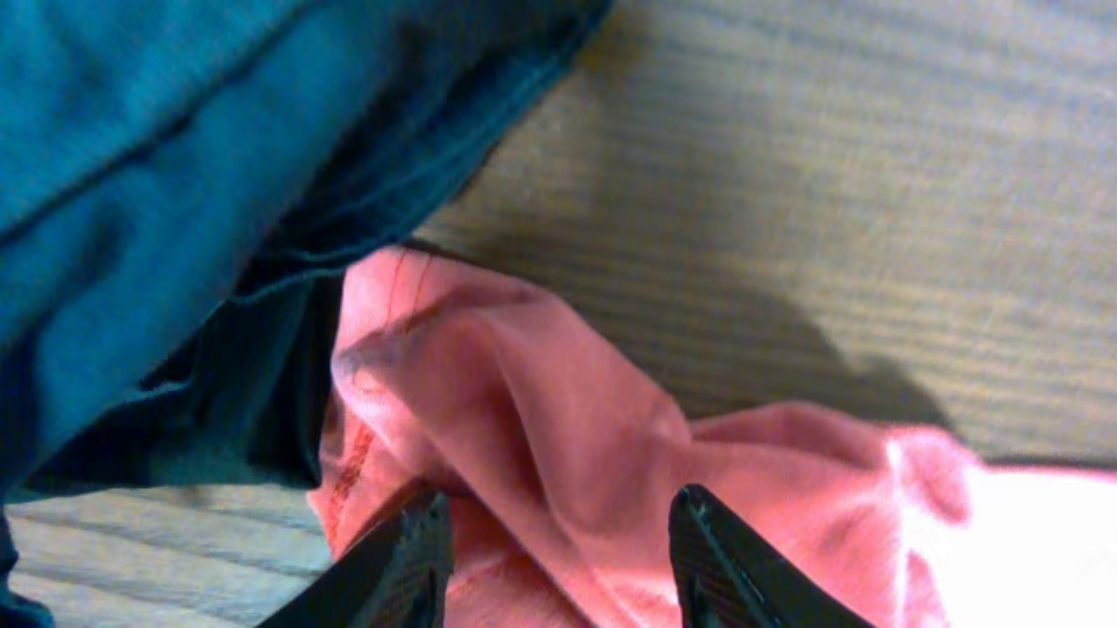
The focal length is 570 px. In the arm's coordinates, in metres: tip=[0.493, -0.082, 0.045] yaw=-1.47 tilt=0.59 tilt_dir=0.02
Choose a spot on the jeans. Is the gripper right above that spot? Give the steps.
Jeans: at (157, 157)
Where the gripper would land: (552, 492)
Error right in the picture ≈ -0.042 m
Error up in the picture ≈ 0.043 m
Picture right, in the arm's axes = (cos(yaw), sin(yaw)) = (cos(-1.47), sin(-1.47)) = (0.101, -0.995)
Picture up, in the arm's axes = (-sin(yaw), cos(yaw)) = (0.995, 0.101)
Move = error right × picture right + error up × picture up = -0.042 × (0.101, -0.995) + 0.043 × (0.995, 0.101) = (0.039, 0.046) m
Target = tip + move = (0.493, -0.082) + (0.039, 0.046) = (0.532, -0.036) m
Distance to move = √(0.039² + 0.046²) = 0.060 m
Lined up (within 0.02 m)? 0.060 ≥ 0.02, so no
